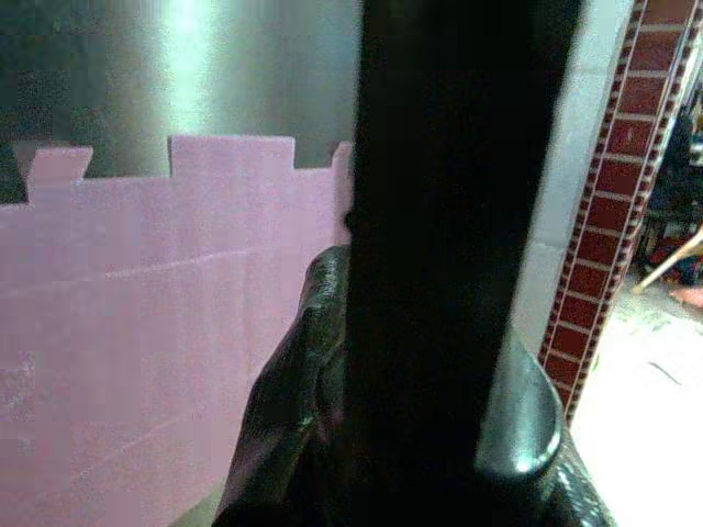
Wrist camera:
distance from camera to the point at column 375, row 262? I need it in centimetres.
6.4 centimetres.

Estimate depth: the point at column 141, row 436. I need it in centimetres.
41.9 centimetres.

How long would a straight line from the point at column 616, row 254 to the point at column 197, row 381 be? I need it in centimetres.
54.7 centimetres.

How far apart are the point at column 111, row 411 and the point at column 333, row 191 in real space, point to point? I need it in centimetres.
35.5 centimetres.

